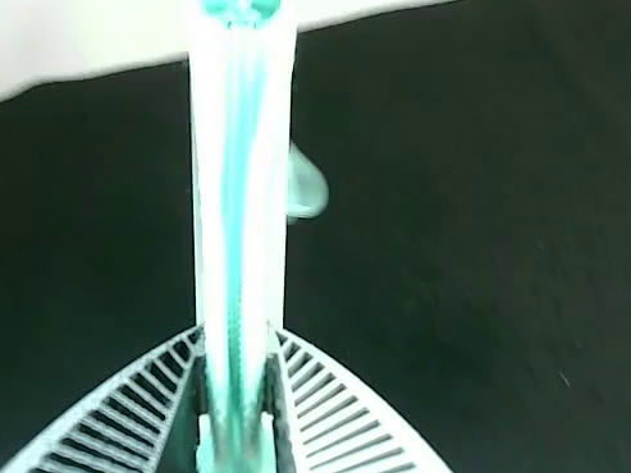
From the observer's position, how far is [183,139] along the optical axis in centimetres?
45.9

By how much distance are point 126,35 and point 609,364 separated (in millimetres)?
433

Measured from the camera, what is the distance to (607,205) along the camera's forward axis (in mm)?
403

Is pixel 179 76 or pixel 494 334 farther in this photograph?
pixel 179 76

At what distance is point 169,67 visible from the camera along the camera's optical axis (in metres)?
0.51

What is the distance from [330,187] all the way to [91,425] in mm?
338

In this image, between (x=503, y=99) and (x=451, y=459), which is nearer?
(x=451, y=459)

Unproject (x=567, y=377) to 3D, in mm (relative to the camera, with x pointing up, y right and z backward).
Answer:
(-81, 144, -340)

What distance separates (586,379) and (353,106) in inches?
10.11

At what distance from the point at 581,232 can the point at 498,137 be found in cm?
9.4

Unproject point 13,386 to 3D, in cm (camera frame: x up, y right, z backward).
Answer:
(-9.5, -19.0, -35.1)

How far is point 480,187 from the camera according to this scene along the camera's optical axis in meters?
0.42

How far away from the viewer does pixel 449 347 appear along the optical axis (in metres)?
0.35

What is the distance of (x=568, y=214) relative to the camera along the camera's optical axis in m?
0.40

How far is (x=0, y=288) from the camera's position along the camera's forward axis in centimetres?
39.2

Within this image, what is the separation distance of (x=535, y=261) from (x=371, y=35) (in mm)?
249

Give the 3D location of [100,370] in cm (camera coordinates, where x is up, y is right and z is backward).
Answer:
(-8.4, -13.5, -35.4)

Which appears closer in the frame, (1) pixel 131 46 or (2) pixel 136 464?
(2) pixel 136 464

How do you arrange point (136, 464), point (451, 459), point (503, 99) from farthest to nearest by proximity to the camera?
point (503, 99), point (451, 459), point (136, 464)

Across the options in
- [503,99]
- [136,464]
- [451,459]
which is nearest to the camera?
[136,464]

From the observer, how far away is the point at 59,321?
37.3 cm

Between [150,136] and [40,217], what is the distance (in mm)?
107

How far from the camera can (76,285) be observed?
1.272ft
